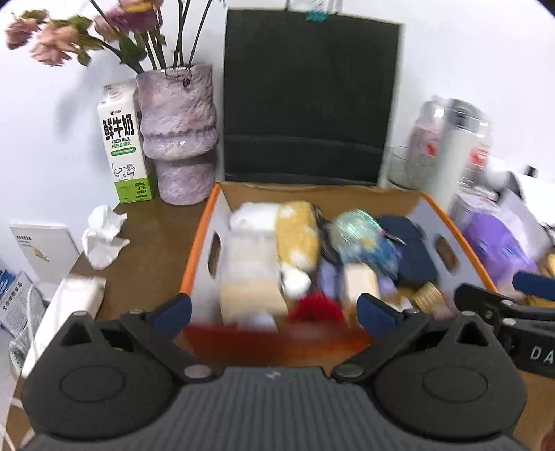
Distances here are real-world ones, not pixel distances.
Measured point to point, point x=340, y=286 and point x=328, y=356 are 3.6 inches apart.
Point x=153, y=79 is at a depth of 11.6 inches.
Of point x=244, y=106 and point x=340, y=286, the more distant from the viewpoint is point x=244, y=106.
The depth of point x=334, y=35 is 10.8 inches.
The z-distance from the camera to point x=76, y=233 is 25.1 inches.
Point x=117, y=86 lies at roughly 13.2 inches from the camera.
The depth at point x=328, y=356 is 8.5 inches.
